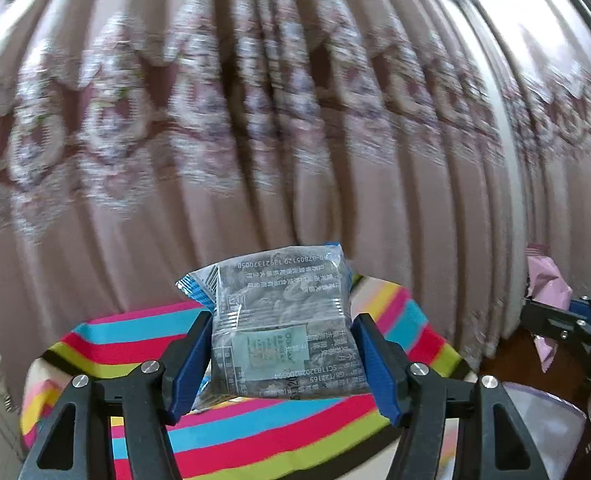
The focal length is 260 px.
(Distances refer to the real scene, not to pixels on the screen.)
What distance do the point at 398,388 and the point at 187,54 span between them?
2.523 ft

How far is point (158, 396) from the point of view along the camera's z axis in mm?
60

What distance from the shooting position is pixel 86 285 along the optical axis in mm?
535

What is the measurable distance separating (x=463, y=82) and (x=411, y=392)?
4.180ft

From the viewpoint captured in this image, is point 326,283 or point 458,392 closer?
point 458,392

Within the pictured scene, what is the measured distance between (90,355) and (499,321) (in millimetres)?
1633

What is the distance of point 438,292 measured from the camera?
0.797 m

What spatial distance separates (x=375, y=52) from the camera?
705 millimetres

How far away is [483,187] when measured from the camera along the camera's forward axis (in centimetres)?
80.0

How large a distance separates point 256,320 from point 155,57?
0.806 metres

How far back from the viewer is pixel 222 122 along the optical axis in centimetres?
57.5

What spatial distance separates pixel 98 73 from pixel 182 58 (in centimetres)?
26.0

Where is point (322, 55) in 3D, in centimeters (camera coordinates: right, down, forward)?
(9.1, -57.8, 65.6)

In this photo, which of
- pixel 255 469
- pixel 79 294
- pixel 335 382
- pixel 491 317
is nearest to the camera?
pixel 335 382

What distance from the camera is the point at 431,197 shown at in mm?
752

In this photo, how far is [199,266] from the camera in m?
0.671

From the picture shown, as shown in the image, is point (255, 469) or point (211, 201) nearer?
point (255, 469)

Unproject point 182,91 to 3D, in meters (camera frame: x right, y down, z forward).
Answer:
(-0.293, -0.395, 0.554)

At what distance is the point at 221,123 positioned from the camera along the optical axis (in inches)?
22.60

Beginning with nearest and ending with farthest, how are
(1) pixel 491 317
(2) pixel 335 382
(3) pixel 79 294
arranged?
(2) pixel 335 382 < (3) pixel 79 294 < (1) pixel 491 317

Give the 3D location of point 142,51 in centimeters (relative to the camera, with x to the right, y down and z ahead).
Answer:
(-41.8, -53.7, 48.6)

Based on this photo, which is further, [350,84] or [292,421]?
[350,84]

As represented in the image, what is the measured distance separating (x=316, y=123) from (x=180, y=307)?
24.12 inches
